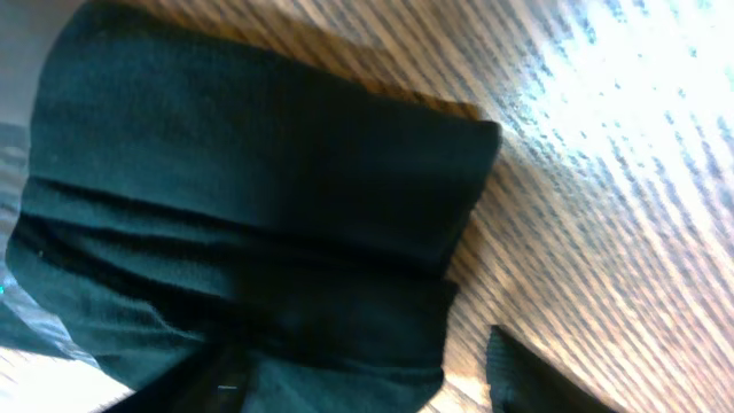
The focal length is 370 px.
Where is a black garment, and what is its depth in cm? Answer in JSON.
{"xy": [250, 195], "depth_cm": 8.7}
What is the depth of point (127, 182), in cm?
8.9
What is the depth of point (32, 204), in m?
0.092
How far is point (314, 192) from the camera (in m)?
0.087
